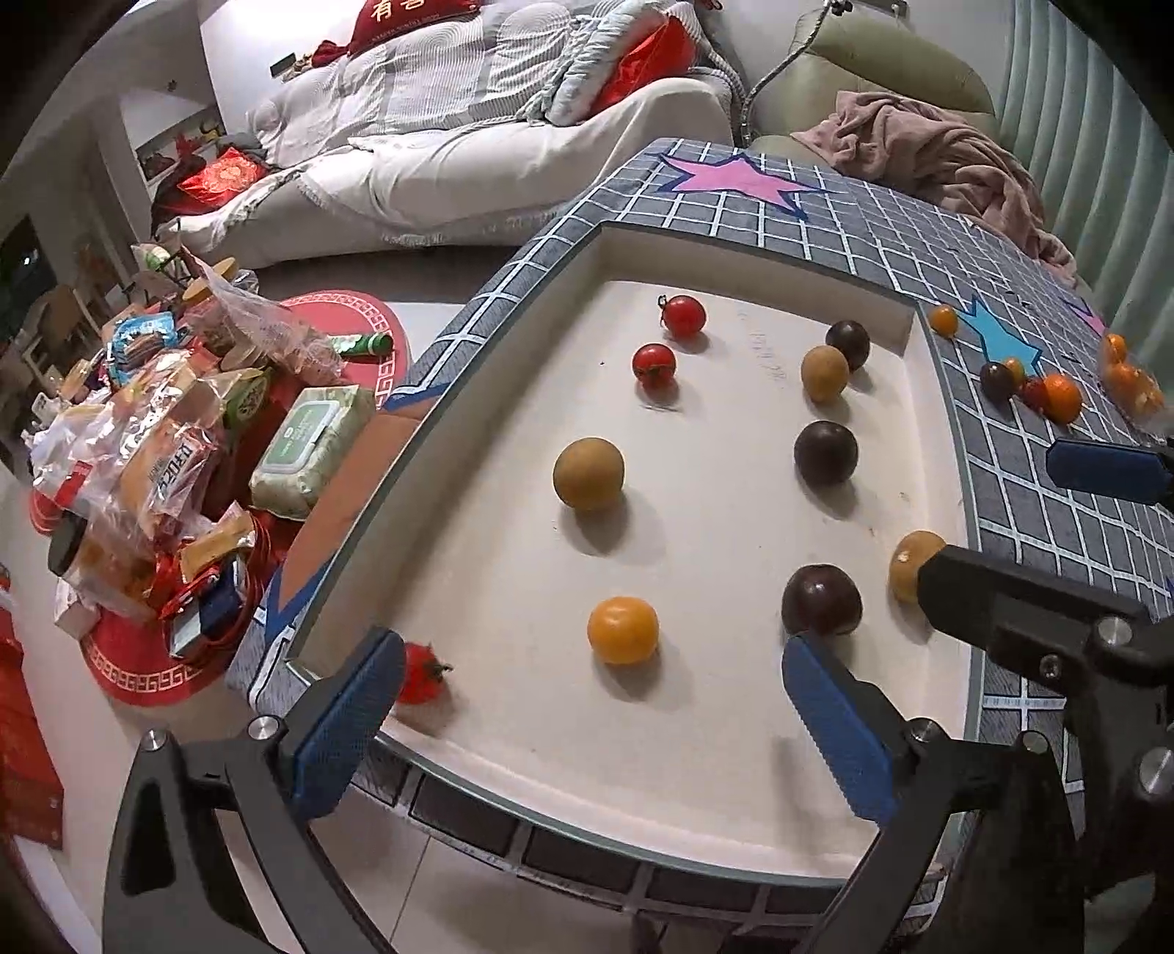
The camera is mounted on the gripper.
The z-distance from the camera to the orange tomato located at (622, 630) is 12.8 cm.
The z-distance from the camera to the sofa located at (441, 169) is 91.3 cm.
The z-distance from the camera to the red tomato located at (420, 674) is 12.4 cm.
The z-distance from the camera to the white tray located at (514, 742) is 12.8 cm.
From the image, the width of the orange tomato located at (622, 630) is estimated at 2.2 cm.
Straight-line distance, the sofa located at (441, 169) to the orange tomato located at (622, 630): 127.4 cm.
